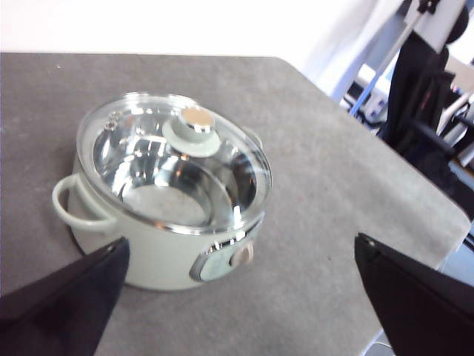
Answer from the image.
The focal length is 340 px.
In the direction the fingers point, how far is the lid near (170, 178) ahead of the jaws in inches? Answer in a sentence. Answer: The forward distance from the fingertips along the gripper's axis to the lid near (170, 178) is 15 inches.
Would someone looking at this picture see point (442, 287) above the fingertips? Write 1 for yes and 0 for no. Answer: 0.
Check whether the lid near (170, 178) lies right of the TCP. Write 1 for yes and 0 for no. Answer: 0
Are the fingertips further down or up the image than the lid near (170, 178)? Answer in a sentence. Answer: The fingertips are further down in the image.
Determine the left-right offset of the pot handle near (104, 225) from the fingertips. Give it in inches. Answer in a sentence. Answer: The lateral offset of the pot handle near (104, 225) from the gripper fingertips is 5 inches left.
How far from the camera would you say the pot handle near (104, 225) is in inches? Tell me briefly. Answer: The depth of the pot handle near (104, 225) is 13 inches.
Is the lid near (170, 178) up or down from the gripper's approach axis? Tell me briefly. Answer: Move the gripper down.
